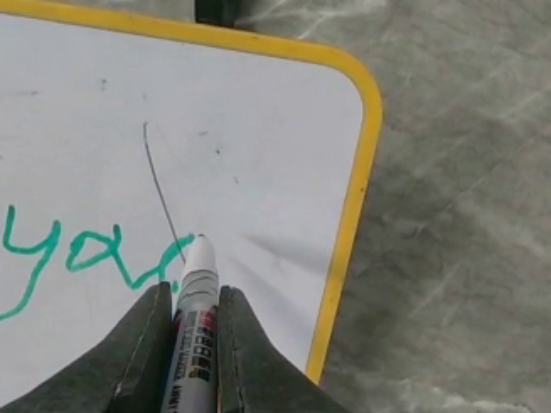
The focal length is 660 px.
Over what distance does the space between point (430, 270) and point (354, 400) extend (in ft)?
0.204

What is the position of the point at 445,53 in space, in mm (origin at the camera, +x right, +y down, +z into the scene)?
(71, -65, 288)

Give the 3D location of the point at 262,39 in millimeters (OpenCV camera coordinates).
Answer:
(-4, -50, 200)

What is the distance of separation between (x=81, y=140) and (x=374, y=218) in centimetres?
13.0

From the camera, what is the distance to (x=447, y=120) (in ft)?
0.933

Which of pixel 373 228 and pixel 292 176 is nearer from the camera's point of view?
pixel 292 176

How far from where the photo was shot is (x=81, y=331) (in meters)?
0.231

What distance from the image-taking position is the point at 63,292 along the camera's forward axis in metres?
0.227

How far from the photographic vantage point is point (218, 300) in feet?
0.489

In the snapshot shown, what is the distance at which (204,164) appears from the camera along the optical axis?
8.32 inches

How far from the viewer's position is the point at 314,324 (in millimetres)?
224

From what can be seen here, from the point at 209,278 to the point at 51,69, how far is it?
9.1 cm

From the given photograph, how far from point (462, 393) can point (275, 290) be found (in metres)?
0.100

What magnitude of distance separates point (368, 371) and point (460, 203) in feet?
0.259

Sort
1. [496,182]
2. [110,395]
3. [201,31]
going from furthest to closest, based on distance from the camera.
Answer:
[496,182]
[201,31]
[110,395]

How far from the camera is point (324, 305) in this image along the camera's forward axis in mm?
222

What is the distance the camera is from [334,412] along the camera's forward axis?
0.270 ft

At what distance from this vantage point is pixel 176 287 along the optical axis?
0.223 meters

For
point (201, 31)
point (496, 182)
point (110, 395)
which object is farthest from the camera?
point (496, 182)

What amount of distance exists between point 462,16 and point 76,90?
170 mm

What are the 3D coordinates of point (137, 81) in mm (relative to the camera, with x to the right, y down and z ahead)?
(-43, -39, 205)

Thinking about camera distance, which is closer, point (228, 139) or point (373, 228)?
point (228, 139)
